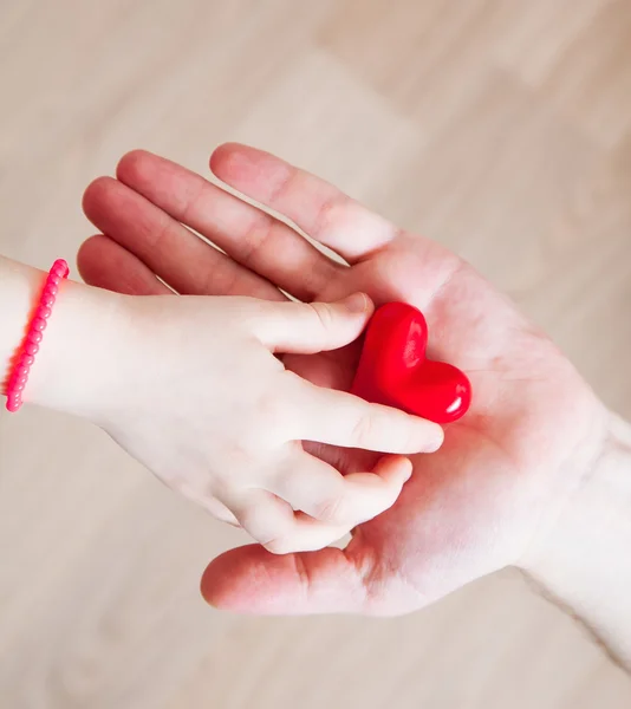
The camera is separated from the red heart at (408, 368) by 44.8 cm.
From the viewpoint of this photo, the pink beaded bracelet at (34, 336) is 40.9 cm away.
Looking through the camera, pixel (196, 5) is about 62.3 cm away.
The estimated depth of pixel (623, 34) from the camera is 63.7 cm.
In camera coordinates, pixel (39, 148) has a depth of 60.0 cm.
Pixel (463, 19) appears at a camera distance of 63.4 cm.
